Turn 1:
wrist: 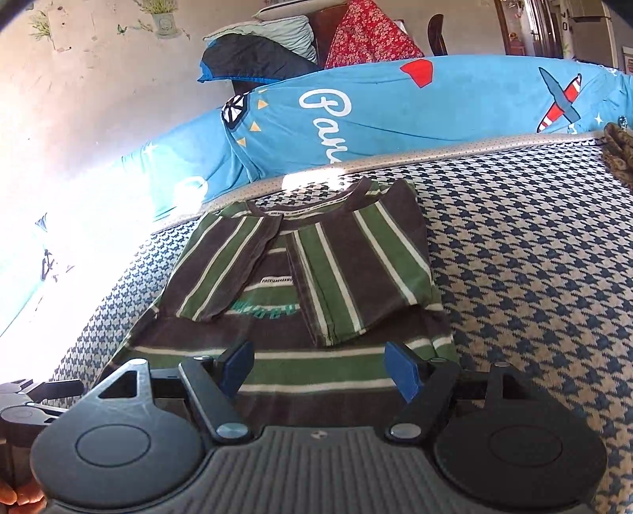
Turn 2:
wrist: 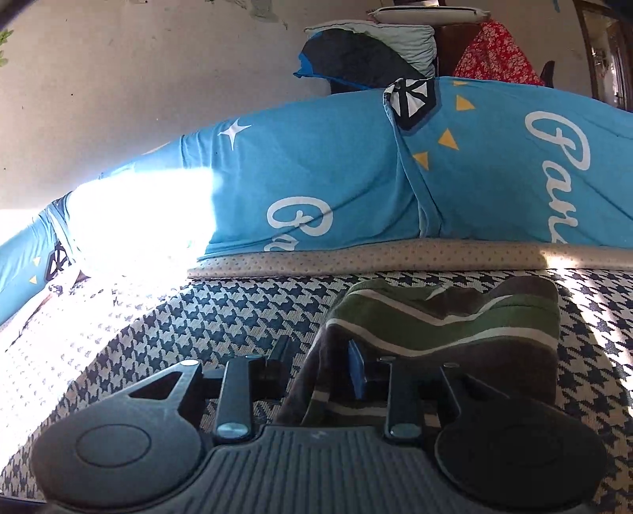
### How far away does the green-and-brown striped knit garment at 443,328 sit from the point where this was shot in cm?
17.0

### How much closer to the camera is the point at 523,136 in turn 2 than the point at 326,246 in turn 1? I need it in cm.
11.2

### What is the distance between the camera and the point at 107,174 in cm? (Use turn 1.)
53.4

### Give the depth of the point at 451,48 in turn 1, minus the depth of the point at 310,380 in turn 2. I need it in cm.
187.2

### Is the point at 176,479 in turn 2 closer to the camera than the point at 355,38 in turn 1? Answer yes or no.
Yes

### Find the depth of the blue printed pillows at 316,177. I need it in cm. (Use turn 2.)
30.0

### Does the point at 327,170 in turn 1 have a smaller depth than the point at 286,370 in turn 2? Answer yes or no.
No

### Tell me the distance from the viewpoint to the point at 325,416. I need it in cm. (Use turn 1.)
18.6

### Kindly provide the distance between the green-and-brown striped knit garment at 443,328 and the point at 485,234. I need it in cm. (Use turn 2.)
14.3

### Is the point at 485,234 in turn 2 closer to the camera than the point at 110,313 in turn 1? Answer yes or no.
Yes

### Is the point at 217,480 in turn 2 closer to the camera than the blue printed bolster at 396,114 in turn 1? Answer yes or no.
Yes

